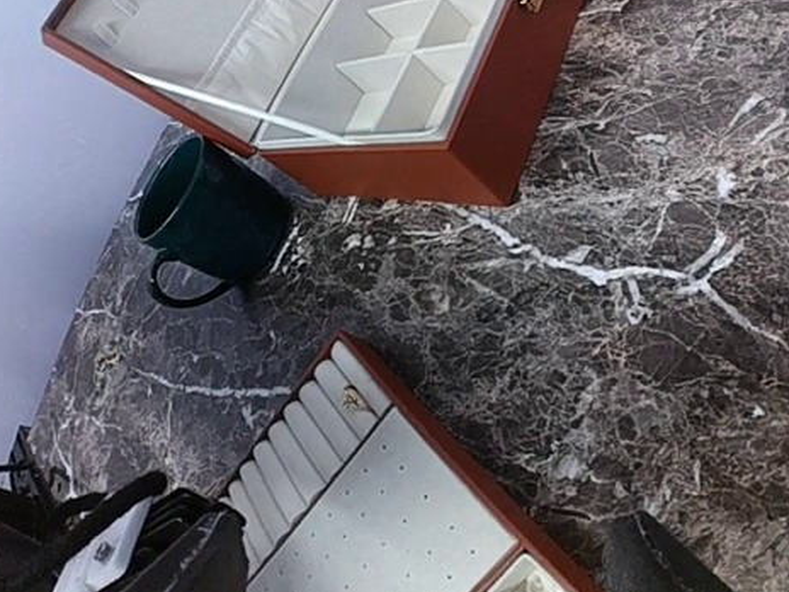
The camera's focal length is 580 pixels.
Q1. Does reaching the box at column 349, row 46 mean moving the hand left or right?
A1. Left.

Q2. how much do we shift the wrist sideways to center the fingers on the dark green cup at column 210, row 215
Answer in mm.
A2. Left by 143 millimeters.

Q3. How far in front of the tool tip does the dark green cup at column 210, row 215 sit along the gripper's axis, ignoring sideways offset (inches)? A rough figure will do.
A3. About 11 inches.

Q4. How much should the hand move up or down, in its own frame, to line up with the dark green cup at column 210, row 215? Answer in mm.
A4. Down by 50 millimeters.

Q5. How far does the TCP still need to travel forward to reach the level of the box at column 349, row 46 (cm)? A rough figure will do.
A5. About 38 centimeters.

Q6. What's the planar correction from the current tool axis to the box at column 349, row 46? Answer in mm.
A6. Left by 57 millimeters and up by 46 millimeters.

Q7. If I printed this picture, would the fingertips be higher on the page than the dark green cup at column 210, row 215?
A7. No.

